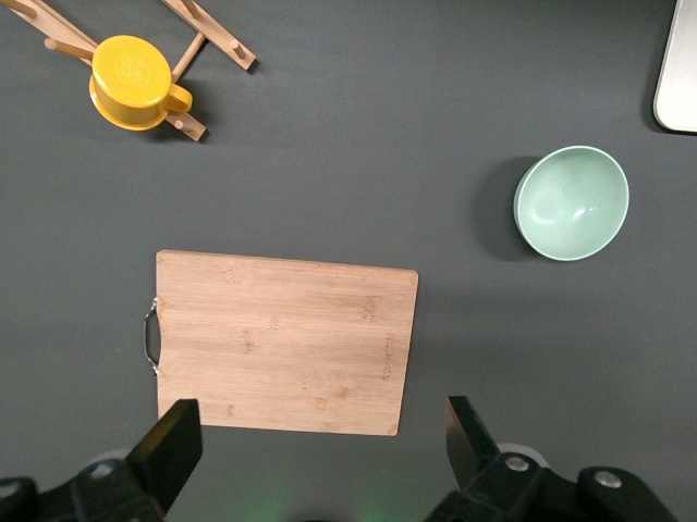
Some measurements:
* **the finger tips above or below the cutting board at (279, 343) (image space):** below
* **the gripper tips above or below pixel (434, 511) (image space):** above
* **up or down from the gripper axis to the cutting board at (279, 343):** down
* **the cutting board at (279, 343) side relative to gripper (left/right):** left
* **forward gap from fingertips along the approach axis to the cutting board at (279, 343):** 39 centimeters
